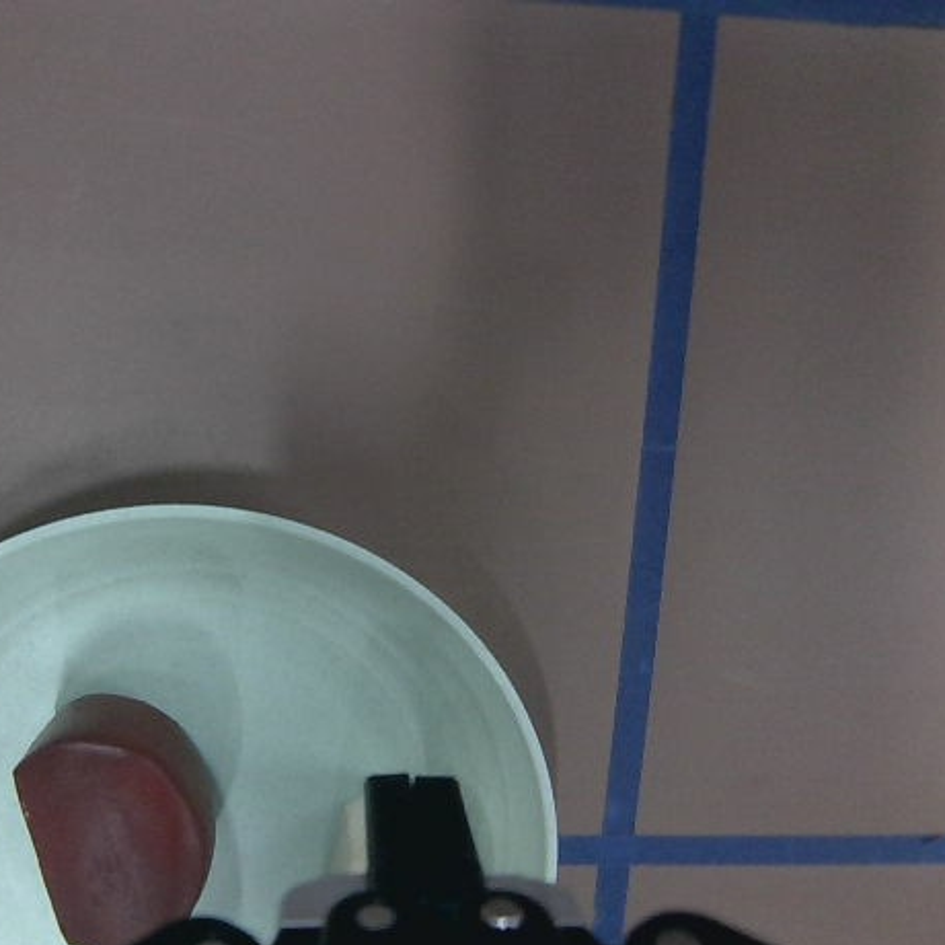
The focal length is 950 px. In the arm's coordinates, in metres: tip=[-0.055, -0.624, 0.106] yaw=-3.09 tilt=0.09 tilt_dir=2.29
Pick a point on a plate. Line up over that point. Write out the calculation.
Plate: pixel (288, 594)
Spot straight below the gripper: (359, 638)
Offset right in the picture ≈ -0.020 m
Offset up in the picture ≈ 0.013 m
Picture right, in the arm's axes = (cos(yaw), sin(yaw)) = (cos(-3.09), sin(-3.09)) = (-0.999, -0.052)
Picture up, in the arm's axes = (-sin(yaw), cos(yaw)) = (0.052, -0.999)
Move = offset right × picture right + offset up × picture up = -0.020 × (-0.999, -0.052) + 0.013 × (0.052, -0.999) = (0.021, -0.012) m
Goal = tip + move = (-0.055, -0.624) + (0.021, -0.012) = (-0.034, -0.636) m
Distance to move = √(0.021² + (-0.012)²) = 0.024 m
Lined up already (within 0.02 m)? 0.024 ≥ 0.02, so no
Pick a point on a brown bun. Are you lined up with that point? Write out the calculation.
Brown bun: pixel (116, 820)
Spot straight below the gripper: (359, 638)
Offset right in the picture ≈ -0.063 m
Offset up in the picture ≈ -0.034 m
Picture right, in the arm's axes = (cos(yaw), sin(yaw)) = (cos(-3.09), sin(-3.09)) = (-0.999, -0.052)
Picture up, in the arm's axes = (-sin(yaw), cos(yaw)) = (0.052, -0.999)
Move = offset right × picture right + offset up × picture up = -0.063 × (-0.999, -0.052) + (-0.034) × (0.052, -0.999) = (0.061, 0.037) m
Goal = tip + move = (-0.055, -0.624) + (0.061, 0.037) = (0.006, -0.587) m
Distance to move = √(0.061² + 0.037²) = 0.071 m
Lined up (within 0.02 m)? 0.071 ≥ 0.02, so no
